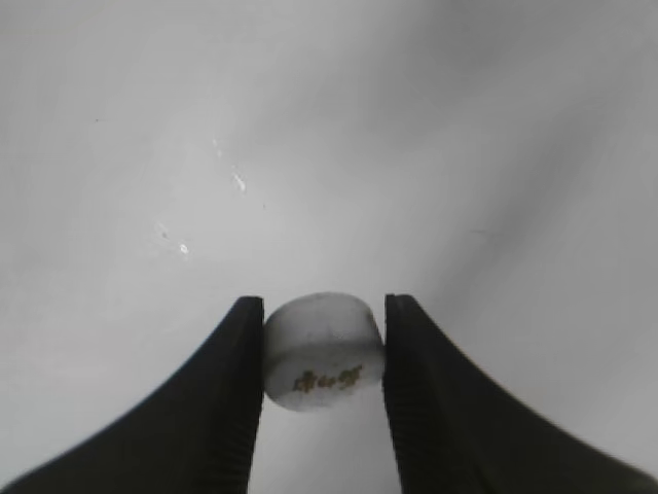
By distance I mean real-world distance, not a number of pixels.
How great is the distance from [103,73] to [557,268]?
217mm

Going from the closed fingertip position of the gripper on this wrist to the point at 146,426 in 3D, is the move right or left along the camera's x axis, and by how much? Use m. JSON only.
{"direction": "left", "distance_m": 0.024}

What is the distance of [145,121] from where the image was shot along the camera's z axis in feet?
0.712

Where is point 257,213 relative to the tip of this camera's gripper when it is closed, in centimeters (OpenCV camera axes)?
(-3.2, -3.2, 10.7)

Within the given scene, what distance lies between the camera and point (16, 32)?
0.681ft

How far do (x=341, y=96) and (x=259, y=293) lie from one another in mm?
98

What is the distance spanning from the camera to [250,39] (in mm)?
208

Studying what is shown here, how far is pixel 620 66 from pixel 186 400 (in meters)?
0.216

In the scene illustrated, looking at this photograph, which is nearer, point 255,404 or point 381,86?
point 255,404

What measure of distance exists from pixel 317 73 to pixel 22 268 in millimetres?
163

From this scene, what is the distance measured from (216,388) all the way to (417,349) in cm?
3.6

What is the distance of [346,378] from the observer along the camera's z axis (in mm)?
107

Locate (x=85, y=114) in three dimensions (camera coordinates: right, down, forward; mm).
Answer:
(-105, -48, 216)

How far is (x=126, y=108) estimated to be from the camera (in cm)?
21.6

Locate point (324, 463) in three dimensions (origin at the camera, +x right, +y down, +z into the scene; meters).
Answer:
(-0.004, 0.124, 0.266)

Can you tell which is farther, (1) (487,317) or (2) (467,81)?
(1) (487,317)

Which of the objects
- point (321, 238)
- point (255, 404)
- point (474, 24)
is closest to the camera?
point (255, 404)

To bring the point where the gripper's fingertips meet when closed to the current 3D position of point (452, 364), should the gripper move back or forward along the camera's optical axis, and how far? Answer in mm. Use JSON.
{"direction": "back", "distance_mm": 35}

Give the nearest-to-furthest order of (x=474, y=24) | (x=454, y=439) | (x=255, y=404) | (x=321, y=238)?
(x=454, y=439) → (x=255, y=404) → (x=474, y=24) → (x=321, y=238)

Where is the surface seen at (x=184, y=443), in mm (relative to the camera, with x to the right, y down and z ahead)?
(-19, 28, 65)

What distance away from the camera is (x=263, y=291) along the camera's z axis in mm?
238

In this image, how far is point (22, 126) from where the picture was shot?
21.8 centimetres

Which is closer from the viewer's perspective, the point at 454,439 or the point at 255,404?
the point at 454,439

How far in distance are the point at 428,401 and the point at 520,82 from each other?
0.173 meters

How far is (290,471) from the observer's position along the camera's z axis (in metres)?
0.268

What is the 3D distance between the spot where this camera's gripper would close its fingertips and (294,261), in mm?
114

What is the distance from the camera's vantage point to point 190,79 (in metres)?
0.212
